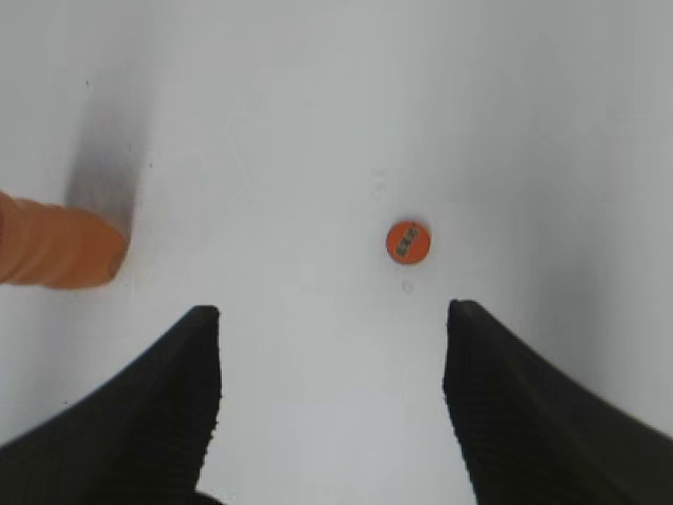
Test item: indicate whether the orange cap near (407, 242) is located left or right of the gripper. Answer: right
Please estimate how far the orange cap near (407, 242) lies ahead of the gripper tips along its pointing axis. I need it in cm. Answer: 21.4
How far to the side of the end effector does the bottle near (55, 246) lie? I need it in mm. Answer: left 170
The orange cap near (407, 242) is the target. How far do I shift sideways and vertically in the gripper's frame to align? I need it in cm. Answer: right 5.4, down 7.7
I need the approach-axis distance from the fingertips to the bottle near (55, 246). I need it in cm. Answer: 19.6
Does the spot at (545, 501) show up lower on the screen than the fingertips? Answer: yes
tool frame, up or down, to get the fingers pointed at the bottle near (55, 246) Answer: down
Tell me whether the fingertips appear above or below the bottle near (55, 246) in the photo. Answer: below
